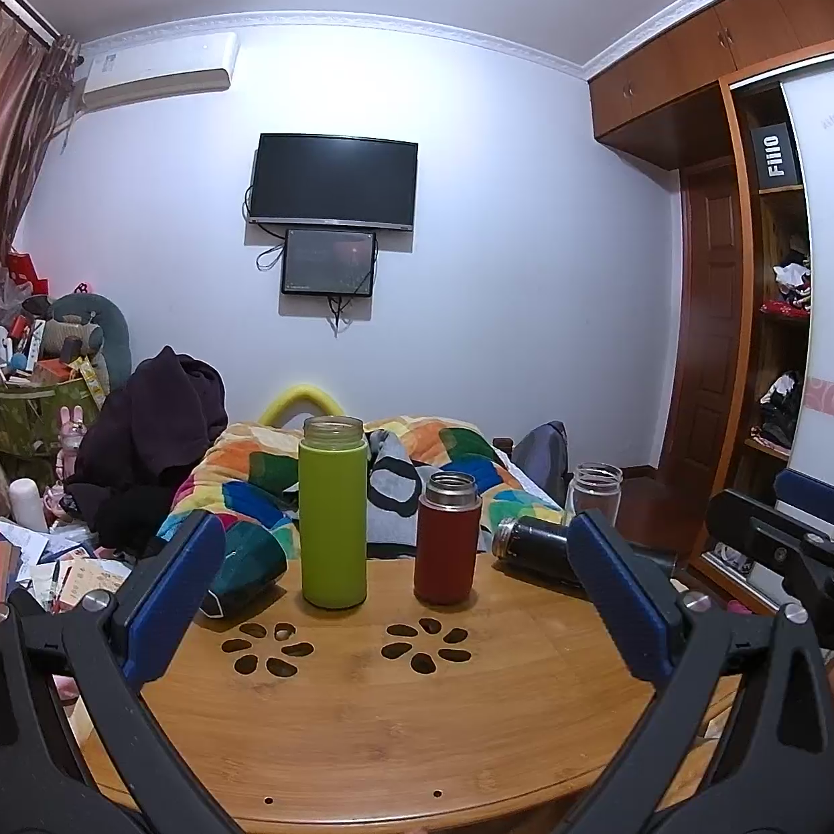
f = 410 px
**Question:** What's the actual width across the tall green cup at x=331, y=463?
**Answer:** A grasp on the tall green cup at x=331, y=463 requires a jaw opening of about 61 mm.

